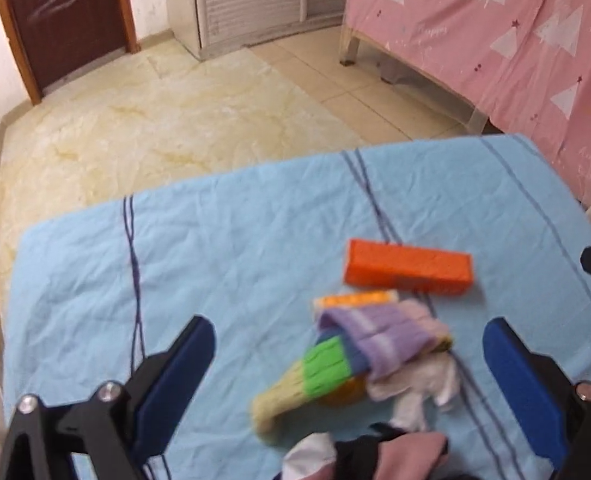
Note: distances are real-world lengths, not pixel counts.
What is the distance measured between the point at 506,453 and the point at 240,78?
6.307 ft

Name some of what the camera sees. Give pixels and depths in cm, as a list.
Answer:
- pink-and-black sock (360, 466): 13.6 cm
- purple-striped sock (382, 335): 16.8 cm
- orange box (409, 267): 21.4 cm

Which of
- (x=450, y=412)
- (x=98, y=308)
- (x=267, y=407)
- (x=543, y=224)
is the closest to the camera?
(x=267, y=407)

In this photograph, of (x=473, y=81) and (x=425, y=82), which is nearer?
(x=473, y=81)

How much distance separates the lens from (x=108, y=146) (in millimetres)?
1435

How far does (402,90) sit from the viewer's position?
165.0cm

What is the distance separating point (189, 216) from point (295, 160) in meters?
0.106

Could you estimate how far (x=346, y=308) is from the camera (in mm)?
191

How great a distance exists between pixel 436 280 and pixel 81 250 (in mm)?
283

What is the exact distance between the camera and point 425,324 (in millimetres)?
176

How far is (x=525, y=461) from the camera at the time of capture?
0.490ft

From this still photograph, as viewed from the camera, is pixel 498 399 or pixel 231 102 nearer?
pixel 498 399

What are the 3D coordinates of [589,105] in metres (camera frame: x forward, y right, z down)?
(0.807, 1.064, -0.507)

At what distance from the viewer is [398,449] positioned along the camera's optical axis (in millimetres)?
136

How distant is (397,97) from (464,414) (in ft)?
5.716

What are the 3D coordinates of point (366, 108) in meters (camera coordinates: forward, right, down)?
(1.567, 0.343, -0.662)

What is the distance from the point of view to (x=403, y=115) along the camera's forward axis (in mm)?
1536

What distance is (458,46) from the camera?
115.6 cm
